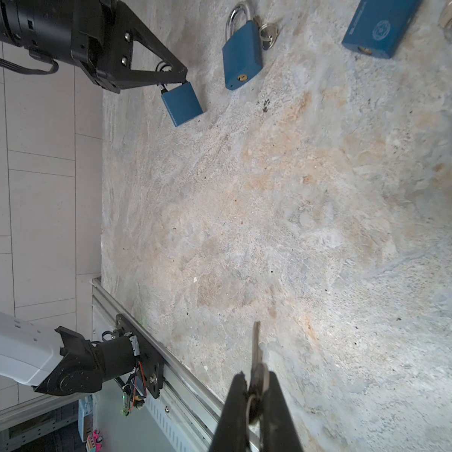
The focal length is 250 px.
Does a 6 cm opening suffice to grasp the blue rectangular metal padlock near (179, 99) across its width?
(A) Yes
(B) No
A
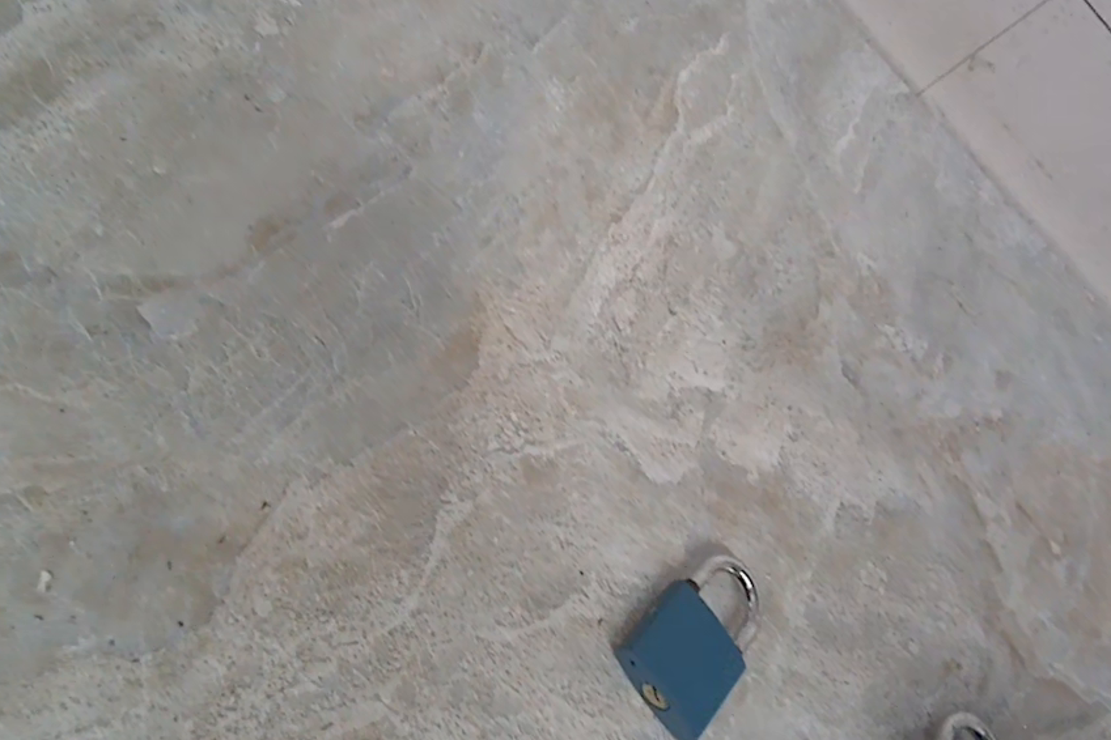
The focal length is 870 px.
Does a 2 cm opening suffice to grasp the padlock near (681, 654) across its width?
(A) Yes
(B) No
B
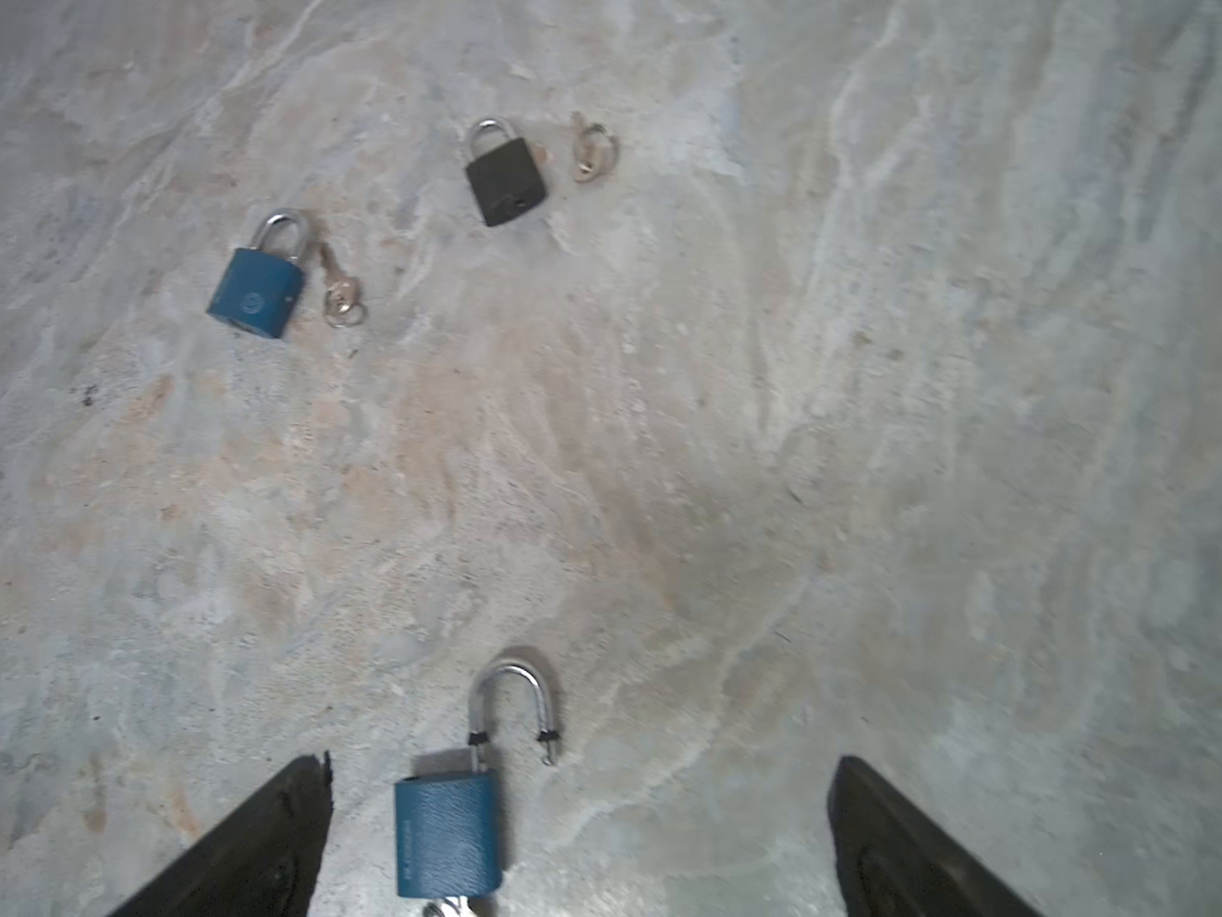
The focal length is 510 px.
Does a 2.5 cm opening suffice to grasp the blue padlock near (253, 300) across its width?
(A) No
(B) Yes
A
